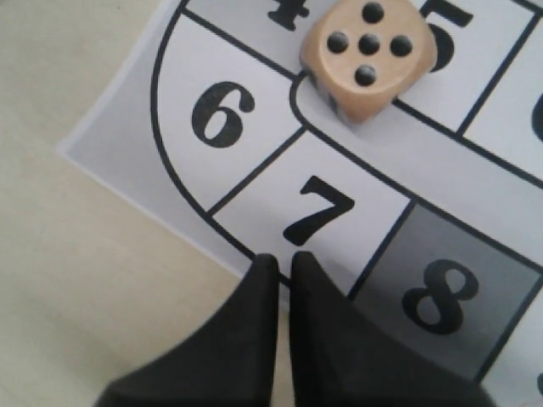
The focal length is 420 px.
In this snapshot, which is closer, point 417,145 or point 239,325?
point 239,325

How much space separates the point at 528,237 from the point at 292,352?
81mm

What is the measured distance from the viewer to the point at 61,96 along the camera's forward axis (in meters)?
0.150

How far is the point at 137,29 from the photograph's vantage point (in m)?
0.146

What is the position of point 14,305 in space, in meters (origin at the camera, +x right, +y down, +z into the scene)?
(-0.093, 0.037, 0.155)

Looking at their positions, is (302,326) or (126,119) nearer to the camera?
(302,326)

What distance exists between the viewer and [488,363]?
0.135 meters

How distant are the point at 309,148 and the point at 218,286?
5.6cm

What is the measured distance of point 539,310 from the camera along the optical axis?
13.3cm

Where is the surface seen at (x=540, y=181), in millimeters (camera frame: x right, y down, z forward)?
(83, -7, 131)

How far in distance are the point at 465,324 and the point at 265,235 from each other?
0.069 m

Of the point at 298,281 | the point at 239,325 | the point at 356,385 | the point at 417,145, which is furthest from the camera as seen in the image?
the point at 417,145

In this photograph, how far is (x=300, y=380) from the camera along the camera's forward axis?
9.9cm

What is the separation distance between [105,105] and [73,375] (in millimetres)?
96

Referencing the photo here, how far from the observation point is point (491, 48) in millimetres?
131

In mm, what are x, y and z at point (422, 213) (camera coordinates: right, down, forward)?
(48, 3, 136)

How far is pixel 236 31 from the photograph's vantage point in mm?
141

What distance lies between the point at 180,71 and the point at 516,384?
0.149m

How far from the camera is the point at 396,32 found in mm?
107

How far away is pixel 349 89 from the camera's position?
0.109 meters

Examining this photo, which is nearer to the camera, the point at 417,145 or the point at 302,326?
the point at 302,326

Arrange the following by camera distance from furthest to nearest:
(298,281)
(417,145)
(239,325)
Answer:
(417,145)
(298,281)
(239,325)

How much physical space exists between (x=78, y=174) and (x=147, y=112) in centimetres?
3.4
